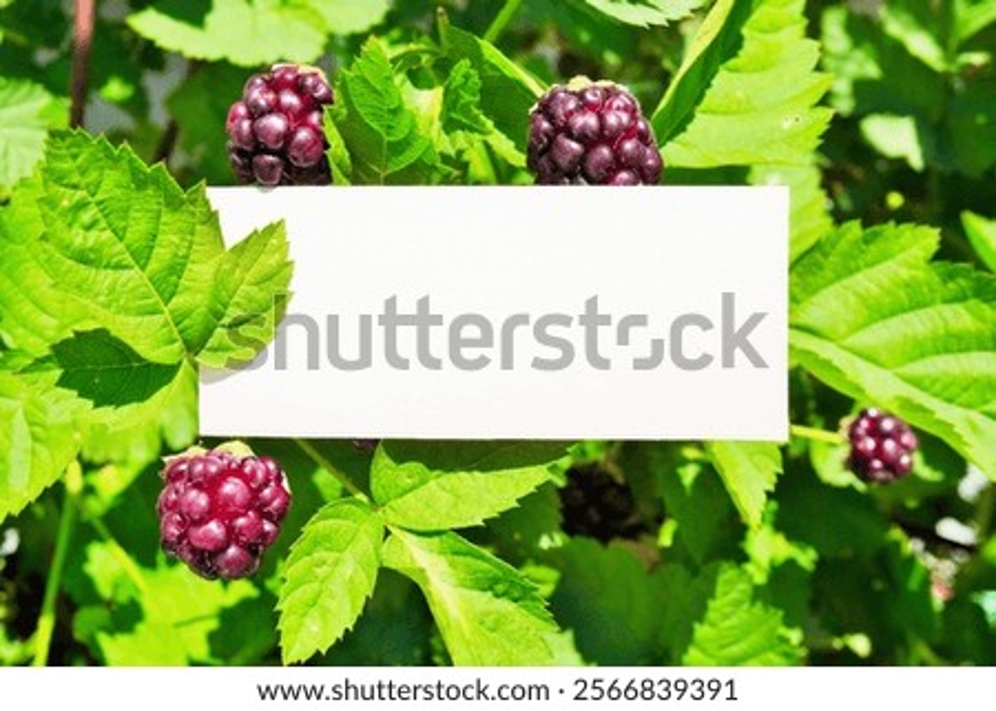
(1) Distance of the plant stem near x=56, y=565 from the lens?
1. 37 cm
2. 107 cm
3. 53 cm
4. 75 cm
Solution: 1
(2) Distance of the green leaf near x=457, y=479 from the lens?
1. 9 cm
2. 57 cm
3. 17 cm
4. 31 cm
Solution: 4
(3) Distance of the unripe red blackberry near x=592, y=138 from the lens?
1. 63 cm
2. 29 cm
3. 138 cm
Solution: 2
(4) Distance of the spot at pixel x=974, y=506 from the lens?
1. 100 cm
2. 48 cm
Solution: 2
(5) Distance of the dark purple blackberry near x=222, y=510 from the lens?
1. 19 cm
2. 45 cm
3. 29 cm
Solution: 3
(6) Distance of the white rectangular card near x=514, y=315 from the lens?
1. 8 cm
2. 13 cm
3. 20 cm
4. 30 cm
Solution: 4
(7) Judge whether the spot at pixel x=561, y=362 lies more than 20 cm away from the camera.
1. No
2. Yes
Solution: 2
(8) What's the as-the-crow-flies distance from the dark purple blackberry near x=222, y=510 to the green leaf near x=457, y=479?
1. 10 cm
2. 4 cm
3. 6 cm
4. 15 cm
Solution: 2
